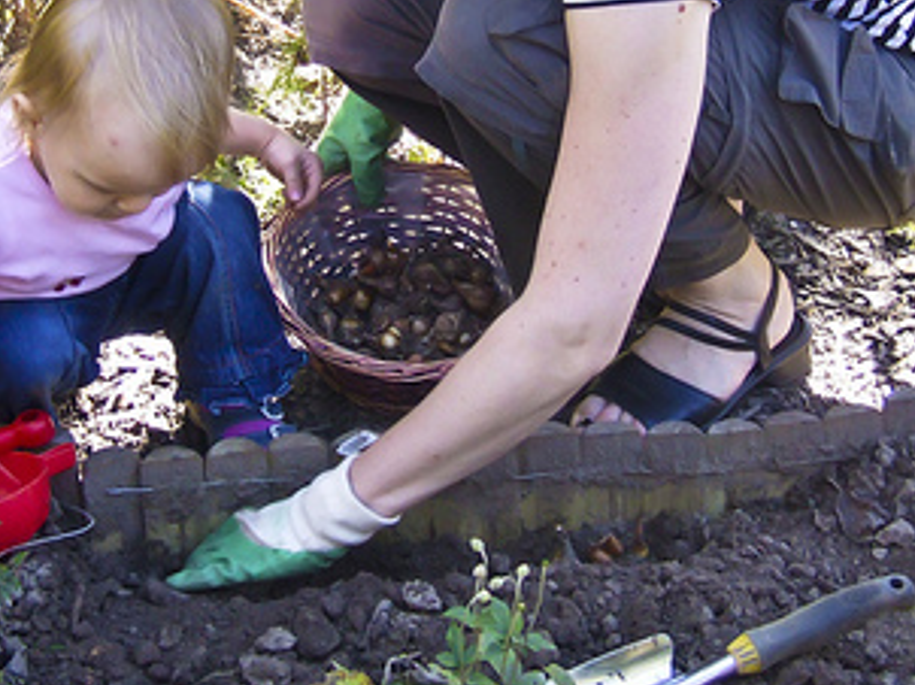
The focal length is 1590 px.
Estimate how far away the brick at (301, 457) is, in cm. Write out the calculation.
Endpoints: (268, 459), (335, 459)
Real size ≈ 8.6 cm
Size in pixels = 335 - 268 = 67 px
Depth = focal length × real size / size in pixels = 1590 × 8.6 / 67 = 204.1 cm
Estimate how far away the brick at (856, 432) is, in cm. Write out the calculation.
Endpoints: (823, 431), (883, 431)
Real size ≈ 8.1 cm
Size in pixels = 883 - 823 = 60 px
Depth = focal length × real size / size in pixels = 1590 × 8.1 / 60 = 214.7 cm
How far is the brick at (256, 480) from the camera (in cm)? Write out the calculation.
Endpoints: (203, 482), (298, 482)
Real size ≈ 12.1 cm
Size in pixels = 298 - 203 = 95 px
Depth = focal length × real size / size in pixels = 1590 × 12.1 / 95 = 202.5 cm
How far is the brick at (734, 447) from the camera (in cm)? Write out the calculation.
Endpoints: (705, 454), (767, 454)
Real size ≈ 8.2 cm
Size in pixels = 767 - 705 = 62 px
Depth = focal length × real size / size in pixels = 1590 × 8.2 / 62 = 210.3 cm
